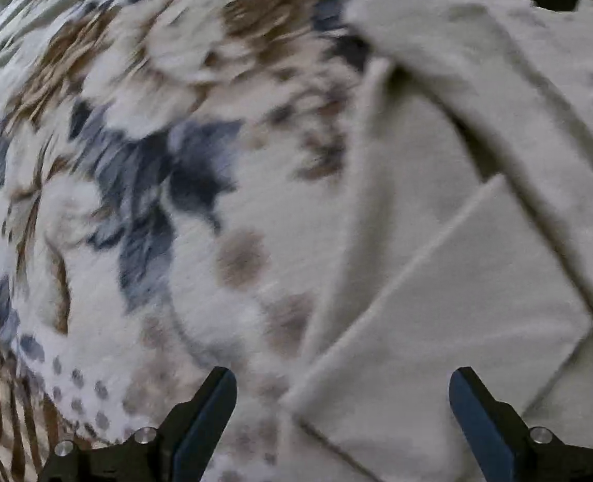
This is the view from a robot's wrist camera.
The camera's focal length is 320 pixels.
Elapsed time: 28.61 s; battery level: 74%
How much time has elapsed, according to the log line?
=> The elapsed time is 28.61 s.
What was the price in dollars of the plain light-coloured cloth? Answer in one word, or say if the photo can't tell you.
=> Unknown
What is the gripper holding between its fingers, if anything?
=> Nothing that can be seen
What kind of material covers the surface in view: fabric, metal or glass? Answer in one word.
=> Fabric
Which of the flowered blanket near (142, 179) and the cream garment near (442, 293) is at the greater distance from the camera? Reply in plain English.
=> The flowered blanket, it's more distant.
